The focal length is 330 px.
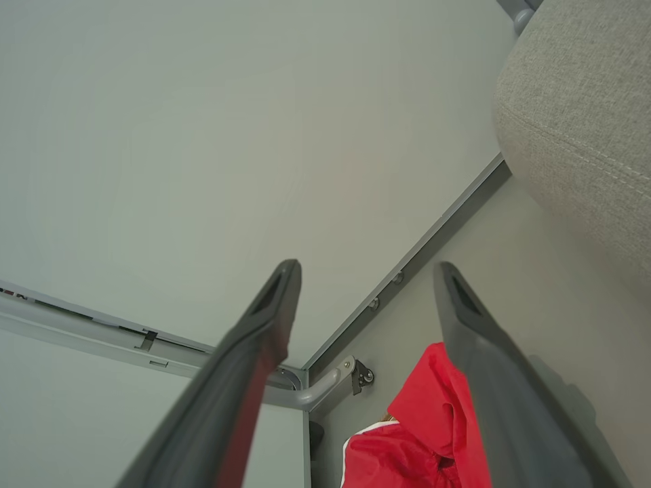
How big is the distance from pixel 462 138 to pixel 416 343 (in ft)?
1.459

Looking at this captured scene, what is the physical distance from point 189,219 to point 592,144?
2.127 ft

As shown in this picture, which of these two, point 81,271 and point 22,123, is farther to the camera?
point 81,271

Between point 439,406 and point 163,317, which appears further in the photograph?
point 163,317

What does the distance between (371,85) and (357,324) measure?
25.61 inches

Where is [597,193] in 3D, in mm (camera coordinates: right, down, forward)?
(183, -34, 205)

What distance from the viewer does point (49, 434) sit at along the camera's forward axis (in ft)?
1.851

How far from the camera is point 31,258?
69.1 cm

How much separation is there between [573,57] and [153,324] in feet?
2.979

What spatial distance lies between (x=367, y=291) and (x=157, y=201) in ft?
1.627

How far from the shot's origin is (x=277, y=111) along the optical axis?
57.2 centimetres

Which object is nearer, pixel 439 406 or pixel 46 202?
pixel 439 406

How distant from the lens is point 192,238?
2.295 feet

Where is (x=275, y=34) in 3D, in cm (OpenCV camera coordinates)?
(-7.6, -32.1, 50.8)

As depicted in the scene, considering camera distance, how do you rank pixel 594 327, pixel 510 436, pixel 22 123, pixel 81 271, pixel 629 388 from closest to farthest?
pixel 510 436, pixel 629 388, pixel 594 327, pixel 22 123, pixel 81 271

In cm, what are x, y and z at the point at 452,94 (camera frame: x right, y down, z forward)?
(22.8, -26.8, 57.1)

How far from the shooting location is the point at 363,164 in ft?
2.086

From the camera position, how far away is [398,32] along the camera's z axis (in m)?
0.515

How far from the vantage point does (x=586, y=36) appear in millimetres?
216

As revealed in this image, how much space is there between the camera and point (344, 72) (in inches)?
21.42

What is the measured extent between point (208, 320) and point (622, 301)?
2.681 feet

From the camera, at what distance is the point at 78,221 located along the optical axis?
2.145 ft

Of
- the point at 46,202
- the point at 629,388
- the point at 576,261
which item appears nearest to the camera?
the point at 629,388
